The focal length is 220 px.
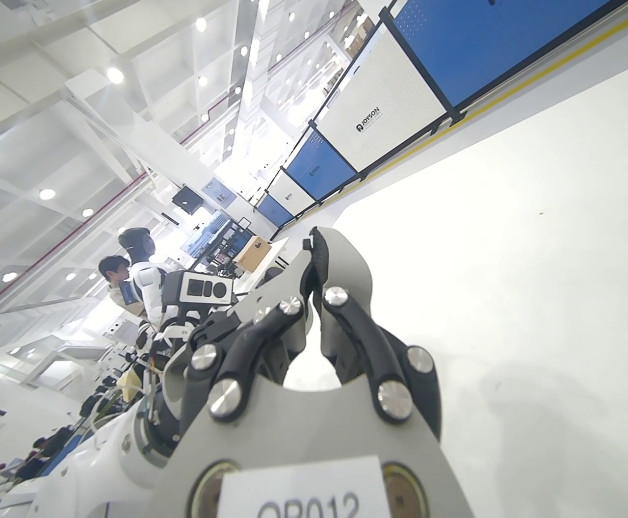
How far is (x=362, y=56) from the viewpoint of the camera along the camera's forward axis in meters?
1.88

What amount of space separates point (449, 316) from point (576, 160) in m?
0.22

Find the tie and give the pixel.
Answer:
(305, 244)

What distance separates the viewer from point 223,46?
3804 millimetres

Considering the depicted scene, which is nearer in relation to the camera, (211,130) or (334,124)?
(334,124)

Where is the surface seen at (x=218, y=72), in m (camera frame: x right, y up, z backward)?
(-2.057, 3.182, -4.077)

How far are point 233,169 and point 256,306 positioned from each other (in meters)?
5.89

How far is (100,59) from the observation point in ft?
8.47

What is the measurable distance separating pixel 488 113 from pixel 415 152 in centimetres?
62.8

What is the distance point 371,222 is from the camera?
1.692 ft

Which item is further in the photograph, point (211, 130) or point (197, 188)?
point (211, 130)

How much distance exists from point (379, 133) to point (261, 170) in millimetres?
3794

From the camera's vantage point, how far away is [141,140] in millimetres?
3082

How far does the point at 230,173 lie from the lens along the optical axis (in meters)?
5.23

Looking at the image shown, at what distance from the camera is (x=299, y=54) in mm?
4835

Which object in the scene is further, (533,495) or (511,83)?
(511,83)

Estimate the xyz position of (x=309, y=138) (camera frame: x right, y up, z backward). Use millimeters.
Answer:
(-252, 1345, -2797)

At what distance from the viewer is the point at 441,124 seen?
204.1cm
